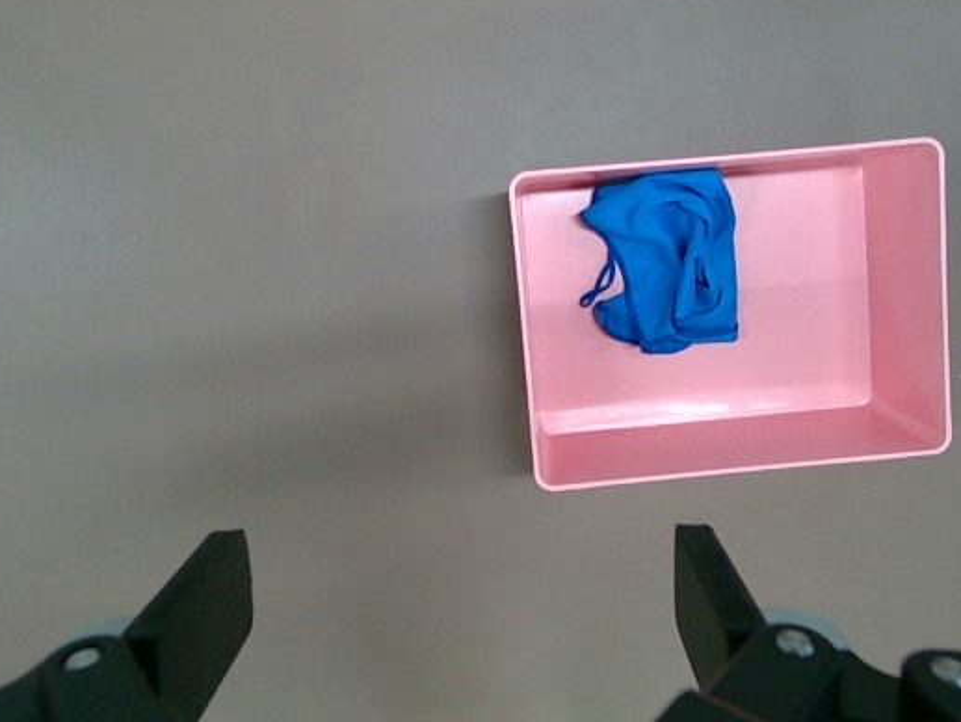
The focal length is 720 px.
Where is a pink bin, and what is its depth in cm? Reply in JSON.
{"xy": [833, 373], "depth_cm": 64.9}
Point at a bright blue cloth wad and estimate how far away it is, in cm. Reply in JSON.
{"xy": [664, 224], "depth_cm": 58.9}
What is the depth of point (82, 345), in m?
0.639
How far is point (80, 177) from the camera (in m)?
0.624
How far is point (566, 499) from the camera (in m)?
0.659
